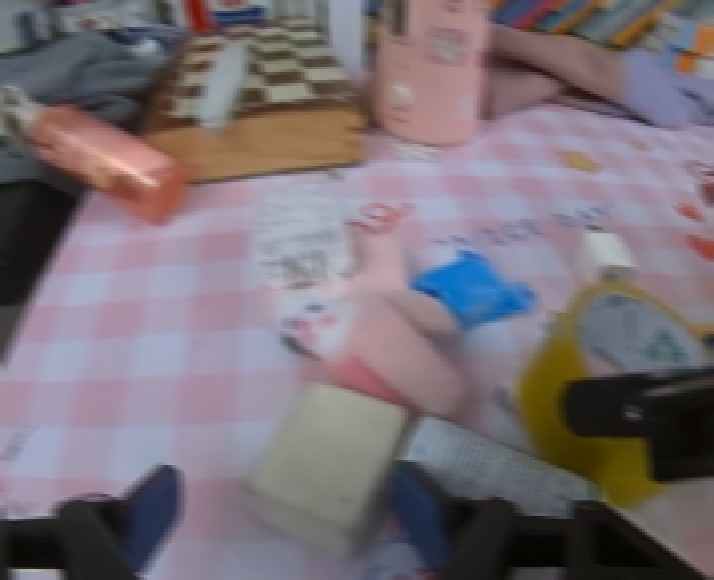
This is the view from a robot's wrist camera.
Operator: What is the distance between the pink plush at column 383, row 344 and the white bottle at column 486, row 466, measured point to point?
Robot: around 56 mm
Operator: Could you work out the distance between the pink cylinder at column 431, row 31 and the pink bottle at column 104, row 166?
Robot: around 223 mm
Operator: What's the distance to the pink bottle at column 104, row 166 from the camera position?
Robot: around 263 mm
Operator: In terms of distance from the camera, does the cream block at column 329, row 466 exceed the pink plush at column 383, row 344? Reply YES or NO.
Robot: NO
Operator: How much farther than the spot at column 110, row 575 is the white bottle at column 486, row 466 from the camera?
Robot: around 90 mm
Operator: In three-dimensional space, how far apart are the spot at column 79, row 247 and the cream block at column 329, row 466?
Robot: around 216 mm
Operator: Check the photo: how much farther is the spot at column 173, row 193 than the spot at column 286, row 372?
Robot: around 72 mm
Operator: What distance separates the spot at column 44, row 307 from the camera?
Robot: around 238 mm
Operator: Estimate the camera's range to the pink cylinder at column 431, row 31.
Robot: around 306 mm
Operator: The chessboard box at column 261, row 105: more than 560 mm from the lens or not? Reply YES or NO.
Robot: NO
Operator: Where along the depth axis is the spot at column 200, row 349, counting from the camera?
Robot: around 221 mm
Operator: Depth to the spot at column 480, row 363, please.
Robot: around 221 mm
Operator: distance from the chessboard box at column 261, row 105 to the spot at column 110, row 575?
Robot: around 294 mm
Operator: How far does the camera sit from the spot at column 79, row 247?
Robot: around 275 mm
